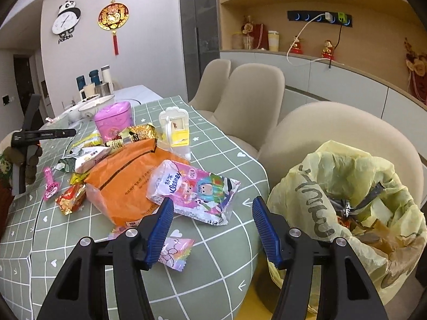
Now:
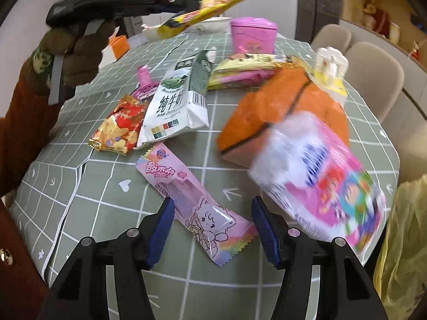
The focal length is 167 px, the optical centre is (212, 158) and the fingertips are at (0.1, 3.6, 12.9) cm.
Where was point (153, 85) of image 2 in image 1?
[54, 185]
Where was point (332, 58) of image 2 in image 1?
[167, 119]
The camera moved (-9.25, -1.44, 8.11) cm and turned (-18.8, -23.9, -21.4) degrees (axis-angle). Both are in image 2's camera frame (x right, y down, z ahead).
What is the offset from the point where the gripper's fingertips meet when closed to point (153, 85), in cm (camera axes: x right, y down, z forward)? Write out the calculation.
In image 1: (54, 185)
Lens distortion: too large to triangulate
Depth by eye ≈ 22.3 cm
Right of the camera ≈ -8.9 cm
Down from the camera ≈ -11.0 cm
Offset = (right, down, depth) − fingertips = (-8.9, -11.0, 22.3) − (0.1, 3.6, 12.9) = (-9.0, -14.6, 9.4) cm
Is that point where the fingertips would close? no
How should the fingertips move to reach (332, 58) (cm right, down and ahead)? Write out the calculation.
In image 1: (167, 119)
Lens distortion: too large to triangulate
Depth by eye ≈ 15.7 cm
Right of the camera ≈ 16.9 cm
Down from the camera ≈ -14.2 cm
Offset = (right, down, depth) − fingertips = (16.9, -14.2, 15.7) − (0.1, 3.6, 12.9) = (16.8, -17.8, 2.8) cm
Is that point where the fingertips would close? no
